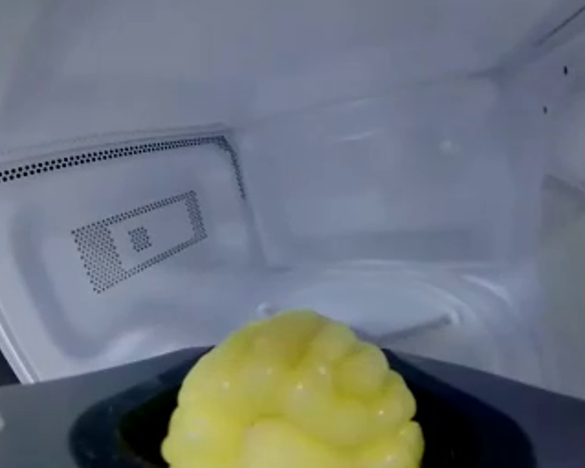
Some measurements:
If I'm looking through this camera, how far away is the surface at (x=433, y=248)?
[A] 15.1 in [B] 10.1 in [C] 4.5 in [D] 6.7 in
[B]
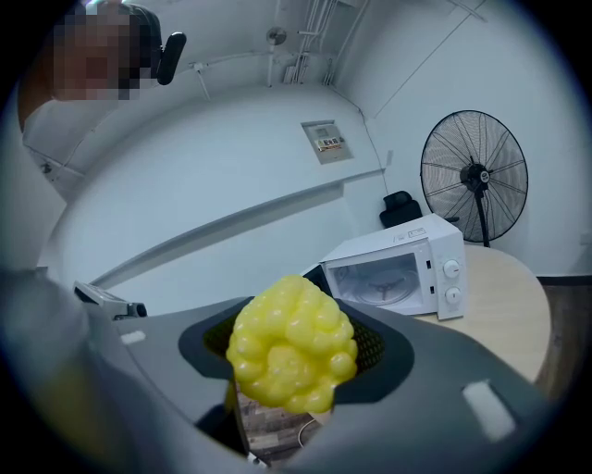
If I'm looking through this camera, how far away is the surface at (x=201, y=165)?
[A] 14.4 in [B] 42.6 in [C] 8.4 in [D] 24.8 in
[B]
